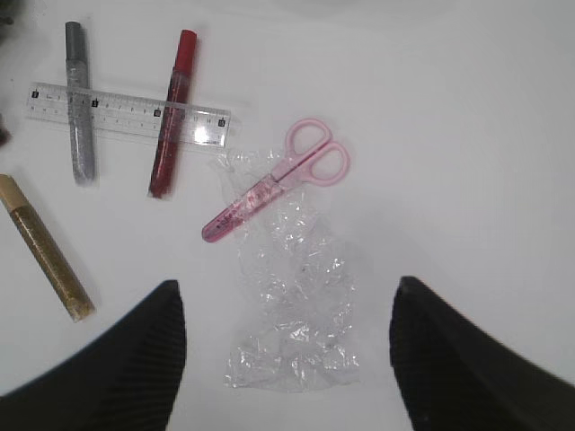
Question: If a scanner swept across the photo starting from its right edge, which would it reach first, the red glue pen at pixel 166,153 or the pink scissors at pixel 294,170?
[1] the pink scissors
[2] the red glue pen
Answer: 1

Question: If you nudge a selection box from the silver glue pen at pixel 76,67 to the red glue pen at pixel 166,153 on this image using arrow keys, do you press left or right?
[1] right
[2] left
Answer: 1

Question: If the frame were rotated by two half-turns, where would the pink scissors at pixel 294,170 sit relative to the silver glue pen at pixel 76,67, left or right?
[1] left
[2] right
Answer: 2

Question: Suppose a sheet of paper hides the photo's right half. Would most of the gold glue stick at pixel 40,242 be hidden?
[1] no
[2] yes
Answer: 1

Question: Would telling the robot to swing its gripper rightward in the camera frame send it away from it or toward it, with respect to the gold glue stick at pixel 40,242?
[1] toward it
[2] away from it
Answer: 2

